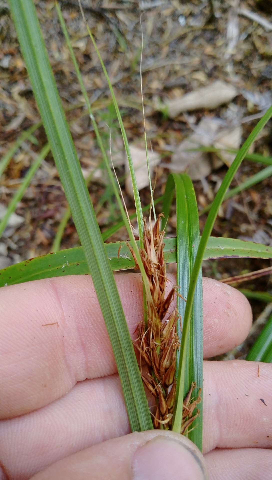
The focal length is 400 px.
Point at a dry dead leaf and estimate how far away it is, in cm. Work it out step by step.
Location: (203, 98)
Endpoints: (167, 109), (236, 89)
Apparent span = √((236 - 167)² + (109 - 89)²) = 72 px
True span ≈ 4.2 cm
Distance = focal length × true span / apparent span = 400 × 4.2 / 72 = 23.3 cm
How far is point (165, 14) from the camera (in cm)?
24.3
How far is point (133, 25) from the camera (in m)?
0.239
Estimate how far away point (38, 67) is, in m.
0.110
